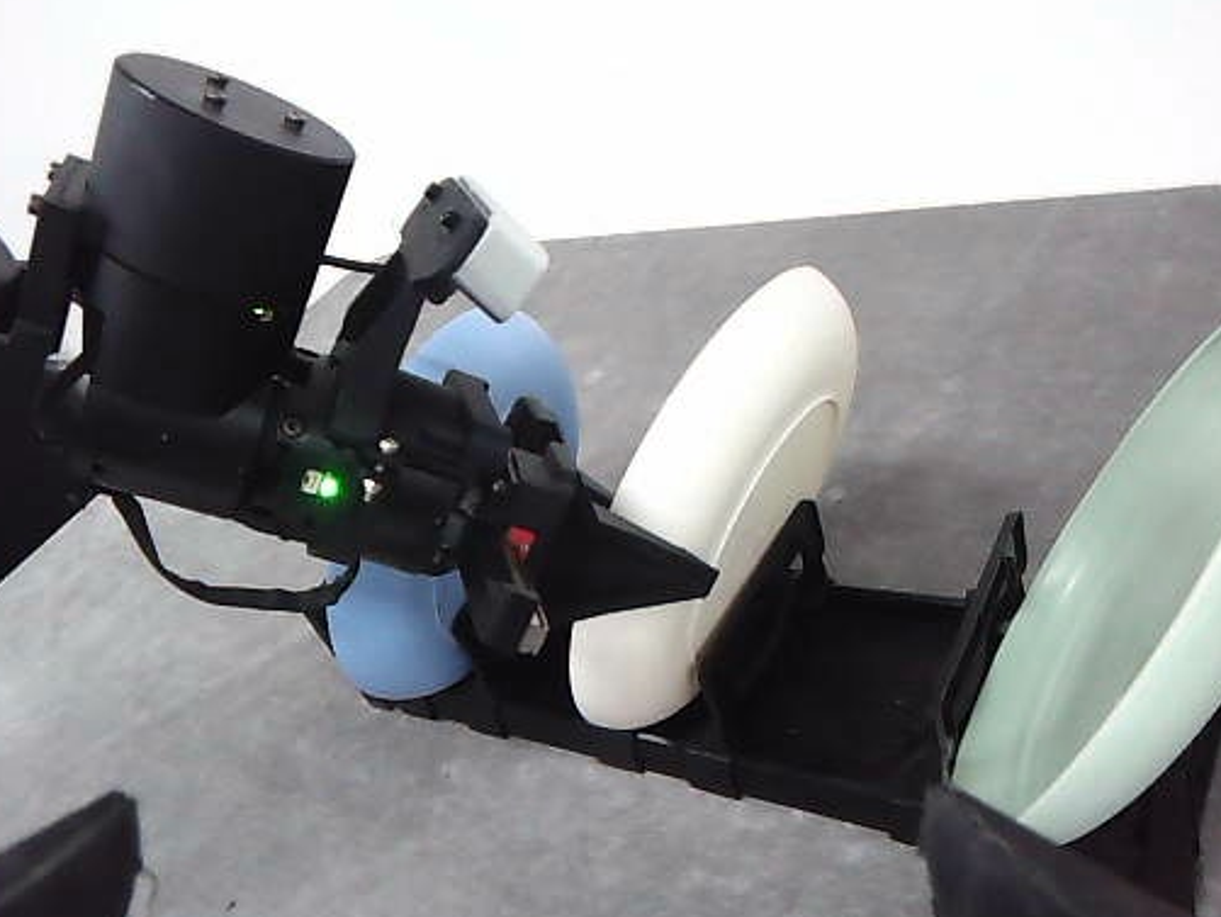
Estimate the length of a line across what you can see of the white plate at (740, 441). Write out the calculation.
Physical size ≈ 18.3 cm
Edges: (582, 712), (836, 289)
Apparent size = √((836 − 582)² + (712 − 289)²) = 493 px
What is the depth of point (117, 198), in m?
0.273
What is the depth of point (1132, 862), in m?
0.365
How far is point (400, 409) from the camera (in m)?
0.328
